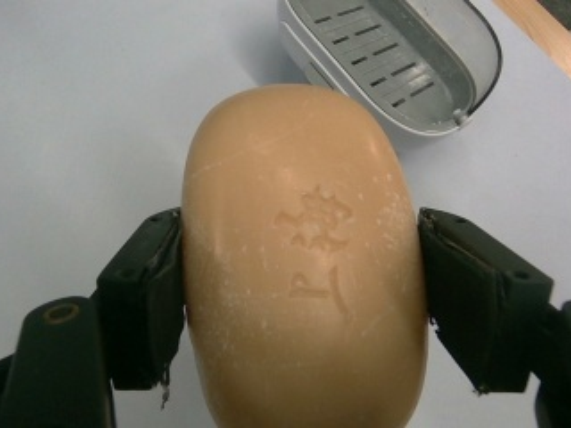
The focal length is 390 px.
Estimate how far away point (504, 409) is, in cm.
21.1
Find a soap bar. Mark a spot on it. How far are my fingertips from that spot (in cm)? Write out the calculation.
Where the fingertips would meet: at (301, 236), depth ≈ 11.2 cm
Soap bar: at (300, 254), depth ≈ 7.6 cm
Ahead = object depth - fingertip depth = 7.6 - 11.2 = -3.6 cm
Right of the fingertips ≈ -0.3 cm
Down from the fingertips ≈ 0.1 cm
Total distance = √(ahead² + right² + down²) = √((-3.6)² + (-0.3)² + 0.1²) = 3.6 cm
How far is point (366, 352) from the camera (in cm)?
7.4
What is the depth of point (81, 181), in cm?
21.8
